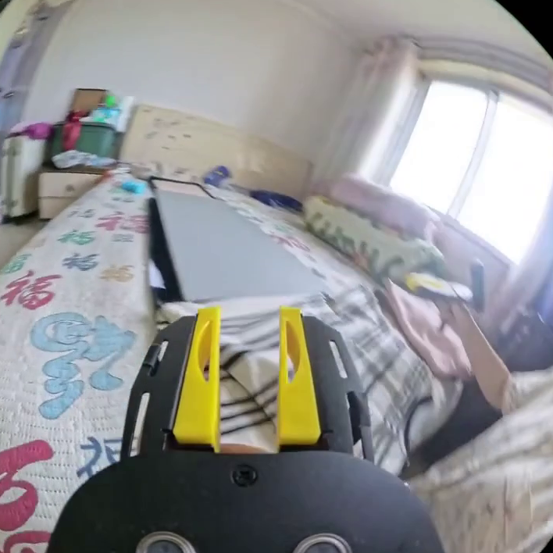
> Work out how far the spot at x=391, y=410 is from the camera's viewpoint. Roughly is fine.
0.42 metres.
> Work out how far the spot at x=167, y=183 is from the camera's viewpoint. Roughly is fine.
1.84 metres.
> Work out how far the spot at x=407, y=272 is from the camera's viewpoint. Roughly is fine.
1.28 metres.
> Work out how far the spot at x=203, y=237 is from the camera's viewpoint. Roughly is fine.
0.87 metres.
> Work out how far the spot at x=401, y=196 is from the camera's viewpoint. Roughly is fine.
1.54 metres.
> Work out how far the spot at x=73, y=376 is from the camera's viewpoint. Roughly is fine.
0.23 metres.
